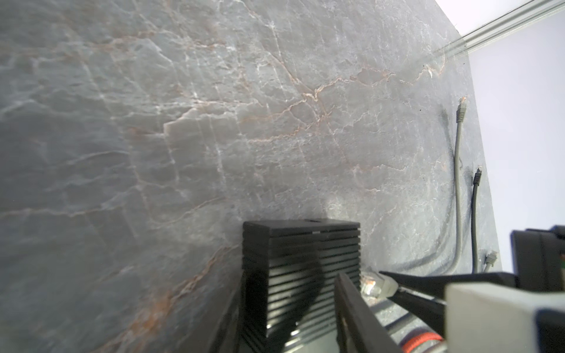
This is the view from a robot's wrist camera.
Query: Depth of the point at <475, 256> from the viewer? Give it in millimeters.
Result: 337 mm
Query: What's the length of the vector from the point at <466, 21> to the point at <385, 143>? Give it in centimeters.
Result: 55.5 cm
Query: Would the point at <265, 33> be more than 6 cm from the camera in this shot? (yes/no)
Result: Yes
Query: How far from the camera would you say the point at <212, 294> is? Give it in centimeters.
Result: 9.5 cm
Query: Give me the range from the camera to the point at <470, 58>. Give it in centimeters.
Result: 53.9 cm
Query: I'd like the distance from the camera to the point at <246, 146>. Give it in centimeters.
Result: 11.4 cm
